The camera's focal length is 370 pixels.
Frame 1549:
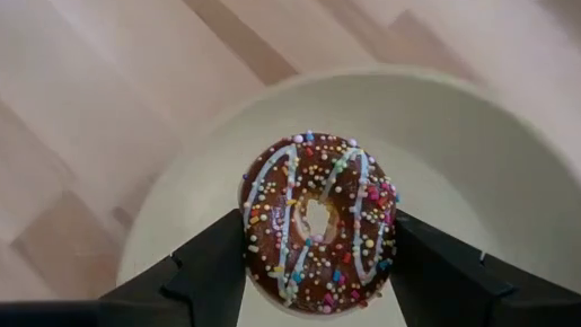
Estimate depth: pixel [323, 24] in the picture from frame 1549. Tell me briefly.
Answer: Around 15 cm.
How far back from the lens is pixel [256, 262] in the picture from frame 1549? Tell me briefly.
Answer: Looks like 9 cm.
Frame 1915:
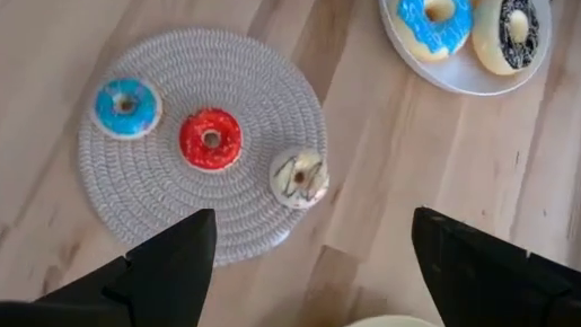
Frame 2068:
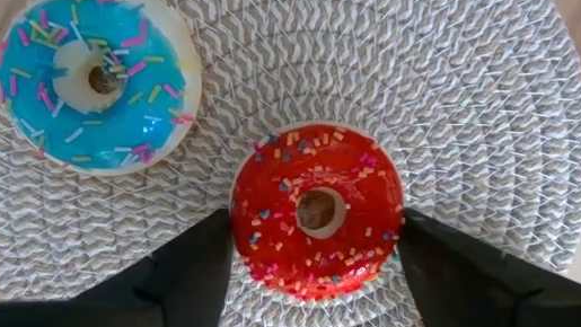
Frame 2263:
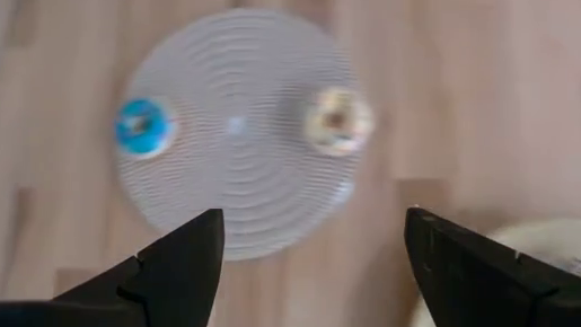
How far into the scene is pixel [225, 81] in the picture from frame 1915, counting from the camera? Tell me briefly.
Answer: Close to 30 cm.
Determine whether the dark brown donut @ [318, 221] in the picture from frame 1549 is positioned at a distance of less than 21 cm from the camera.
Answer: yes
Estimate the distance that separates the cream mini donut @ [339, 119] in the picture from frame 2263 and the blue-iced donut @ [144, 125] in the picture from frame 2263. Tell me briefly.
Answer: Around 14 cm.
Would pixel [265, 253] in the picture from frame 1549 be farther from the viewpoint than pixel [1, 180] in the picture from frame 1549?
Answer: no
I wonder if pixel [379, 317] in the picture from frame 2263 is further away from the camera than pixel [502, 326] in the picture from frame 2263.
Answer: yes
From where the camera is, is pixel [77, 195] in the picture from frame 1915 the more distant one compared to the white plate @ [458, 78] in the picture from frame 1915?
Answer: no
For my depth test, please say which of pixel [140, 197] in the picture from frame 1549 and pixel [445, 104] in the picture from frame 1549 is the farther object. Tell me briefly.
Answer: Pixel [140, 197] in the picture from frame 1549.
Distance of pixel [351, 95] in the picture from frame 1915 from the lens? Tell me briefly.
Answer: Approximately 34 cm.
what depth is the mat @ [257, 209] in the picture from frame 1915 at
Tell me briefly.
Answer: The depth is 29 cm.
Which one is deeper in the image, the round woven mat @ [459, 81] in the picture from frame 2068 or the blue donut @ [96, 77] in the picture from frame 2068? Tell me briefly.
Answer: That's the round woven mat.
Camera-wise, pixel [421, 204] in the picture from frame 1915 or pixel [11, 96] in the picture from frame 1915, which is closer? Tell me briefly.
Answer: Pixel [11, 96] in the picture from frame 1915 is closer.
